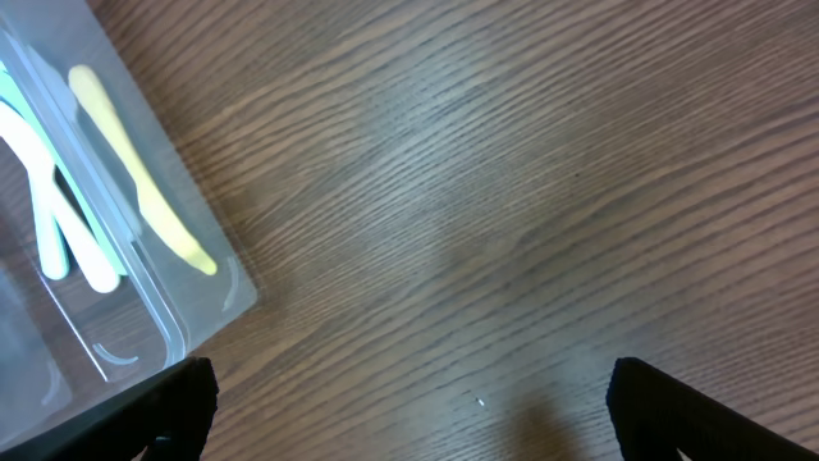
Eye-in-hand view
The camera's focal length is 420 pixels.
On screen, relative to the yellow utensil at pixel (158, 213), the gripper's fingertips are lower.
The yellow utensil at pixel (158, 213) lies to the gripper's left.
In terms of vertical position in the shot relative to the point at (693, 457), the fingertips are further up.
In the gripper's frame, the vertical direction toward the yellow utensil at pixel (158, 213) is down.
